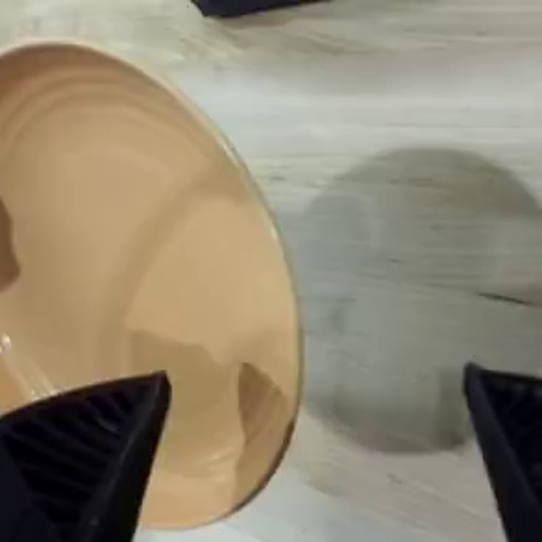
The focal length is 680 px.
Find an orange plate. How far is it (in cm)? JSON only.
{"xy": [110, 278], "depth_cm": 25.3}
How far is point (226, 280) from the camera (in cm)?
21.1
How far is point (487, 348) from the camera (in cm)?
37.1
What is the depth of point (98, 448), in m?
0.164
